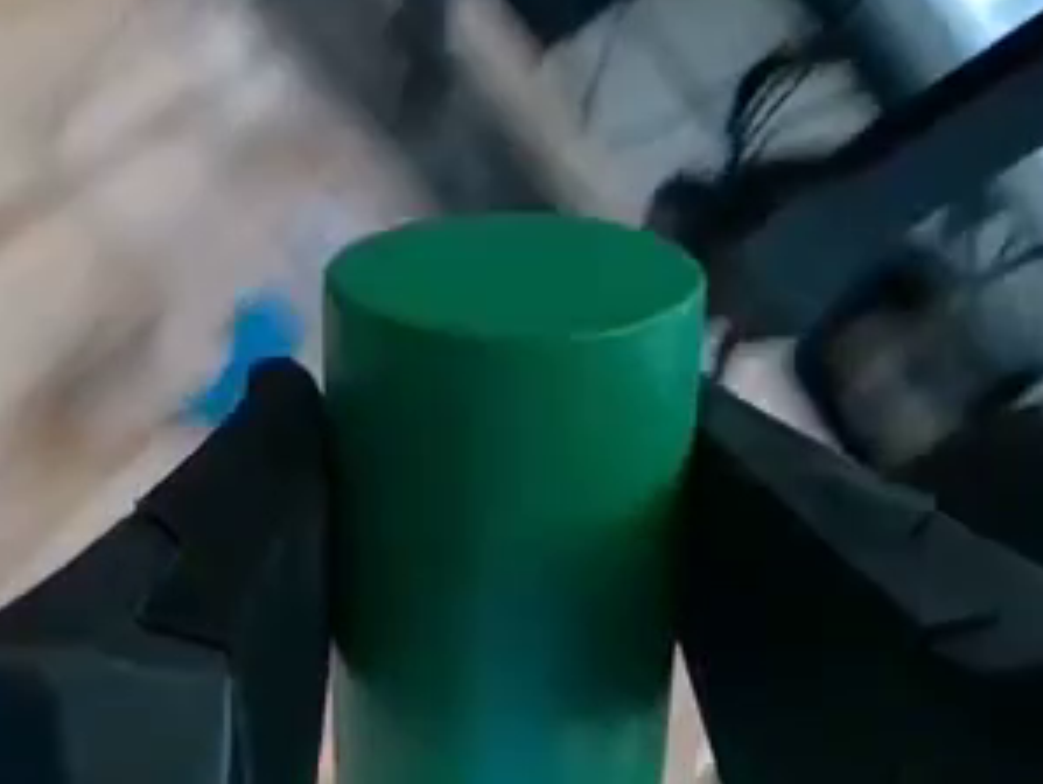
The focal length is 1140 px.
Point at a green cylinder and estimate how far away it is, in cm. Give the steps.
Pixel: (509, 362)
Edge pixels: (337, 530), (670, 530)
Apparent span = 670 - 337 = 333 px
Physical span ≈ 2.5 cm
Distance = focal length × physical span / apparent span = 1140 × 2.5 / 333 = 8.6 cm
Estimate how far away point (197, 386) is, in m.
0.451
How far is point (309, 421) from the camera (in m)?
0.092
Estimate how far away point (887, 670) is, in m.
0.062
